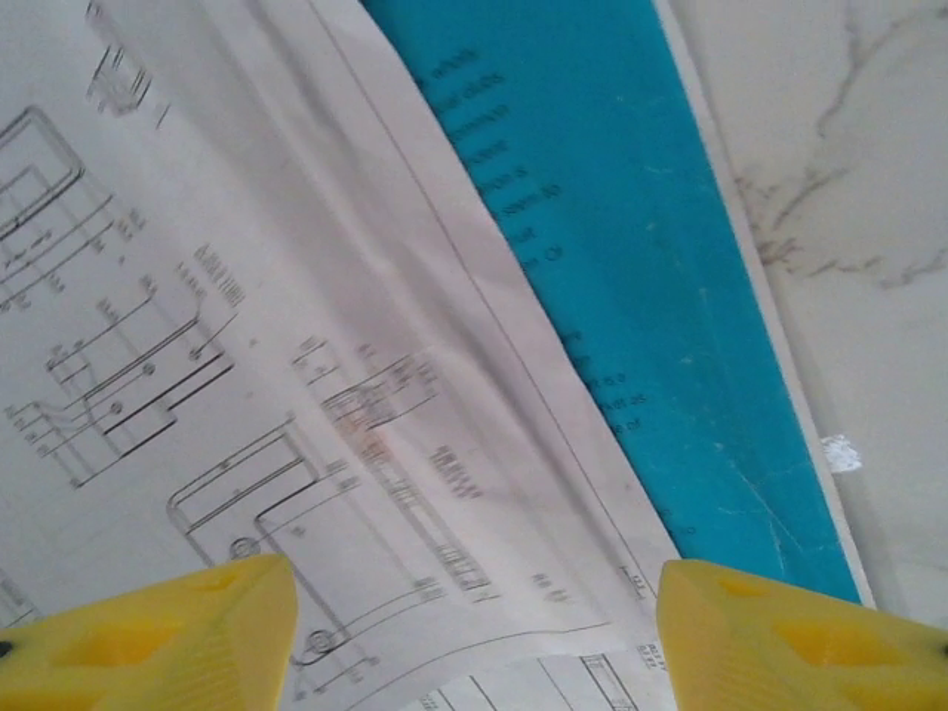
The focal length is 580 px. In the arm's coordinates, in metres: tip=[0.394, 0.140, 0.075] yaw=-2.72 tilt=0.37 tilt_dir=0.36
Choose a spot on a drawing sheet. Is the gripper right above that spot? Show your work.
Drawing sheet: pixel (277, 339)
Spot straight below the gripper: (566, 414)
Error right in the image ~ -0.081 m
Error up in the image ~ 0.011 m
Image right, in the arm's axes = (cos(yaw), sin(yaw)) = (cos(-2.72), sin(-2.72)) = (-0.912, -0.409)
Image up, in the arm's axes = (-sin(yaw), cos(yaw)) = (0.409, -0.912)
Move = error right * image right + error up * image up = -0.081 * (-0.912, -0.409) + 0.011 * (0.409, -0.912) = (0.078, 0.023) m
Goal = tip + move = (0.394, 0.140) + (0.078, 0.023) = (0.472, 0.163) m
Length of the move = sqrt(0.078**2 + 0.023**2) = 0.081 m
Lined up (within 0.02 m)? 0.081 >= 0.02, so no
